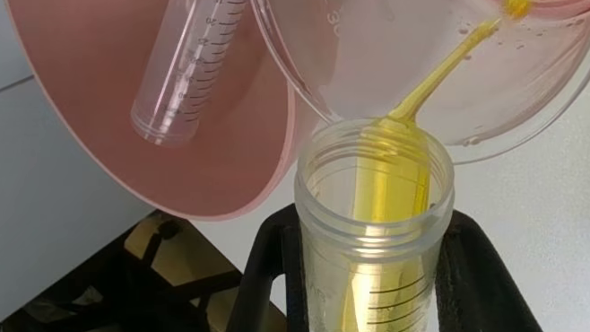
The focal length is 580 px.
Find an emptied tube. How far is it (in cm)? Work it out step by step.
Location: (192, 45)
Opposite edges: (162, 24), (229, 46)
Span in pixels = √((229 − 162)² + (46 − 24)²) = 71 px
Actual span ≈ 3.0 cm
Depth = focal length × actual span / span in pixels = 580 × 3.0 / 71 = 24.5 cm
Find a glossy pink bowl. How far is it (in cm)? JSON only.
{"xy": [111, 108], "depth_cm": 27.8}
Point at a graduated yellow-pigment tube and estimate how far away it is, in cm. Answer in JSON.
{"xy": [376, 304], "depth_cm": 11.7}
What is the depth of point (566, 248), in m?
0.251
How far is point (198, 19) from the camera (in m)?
0.234
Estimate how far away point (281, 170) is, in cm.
20.7
